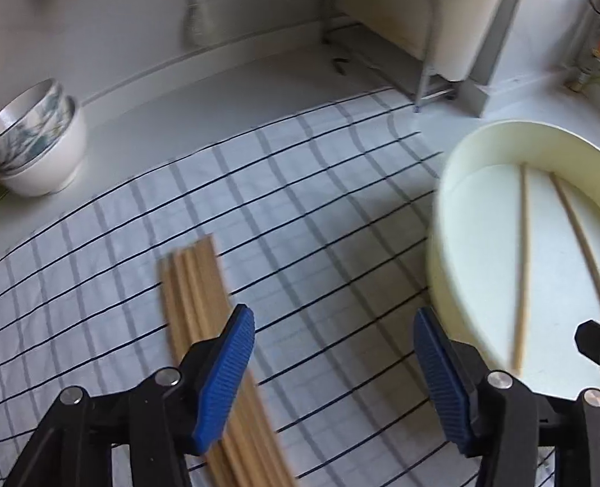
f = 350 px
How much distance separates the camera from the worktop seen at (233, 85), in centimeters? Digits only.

43.2

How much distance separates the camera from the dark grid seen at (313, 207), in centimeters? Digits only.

32.5

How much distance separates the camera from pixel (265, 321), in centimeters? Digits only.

27.2

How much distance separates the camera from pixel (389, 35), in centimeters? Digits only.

36.3

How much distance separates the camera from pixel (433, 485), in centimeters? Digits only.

19.6

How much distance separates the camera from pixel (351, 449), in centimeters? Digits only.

21.9

